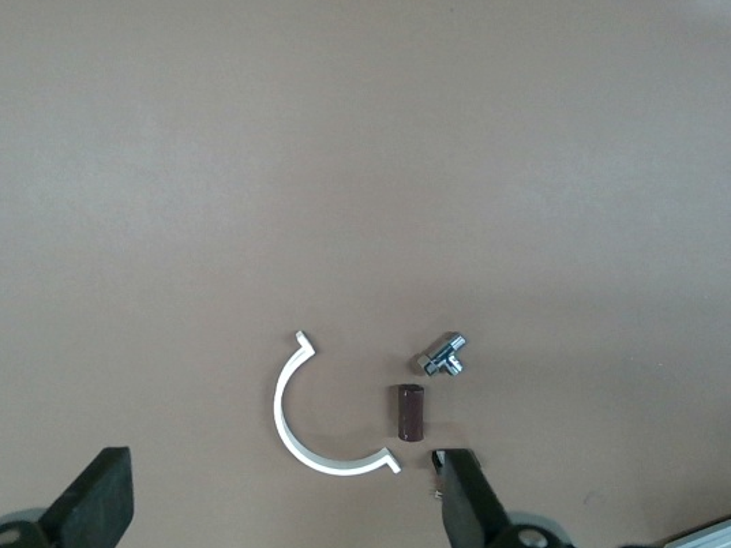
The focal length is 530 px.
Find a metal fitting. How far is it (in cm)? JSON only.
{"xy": [439, 359], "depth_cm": 60.6}
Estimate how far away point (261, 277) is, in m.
0.610
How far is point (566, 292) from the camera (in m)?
0.623
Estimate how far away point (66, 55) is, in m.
0.581
